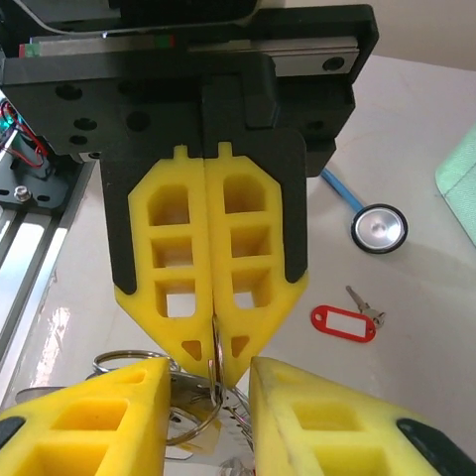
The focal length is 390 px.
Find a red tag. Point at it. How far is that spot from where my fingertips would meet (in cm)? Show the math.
Where the fingertips would meet: at (210, 377), depth ≈ 9.4 cm
Red tag: at (362, 332), depth ≈ 29.4 cm
Ahead = object depth − fingertip depth = 29.4 − 9.4 = 20.0 cm
Right of the fingertips ≈ 11.8 cm
Down from the fingertips ≈ 3.8 cm
Straight-line distance = √(ahead² + right² + down²) = √(20.0² + 11.8² + 3.8²) = 23.5 cm
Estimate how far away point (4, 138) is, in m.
0.35
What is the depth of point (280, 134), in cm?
9.9
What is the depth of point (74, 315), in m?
0.28
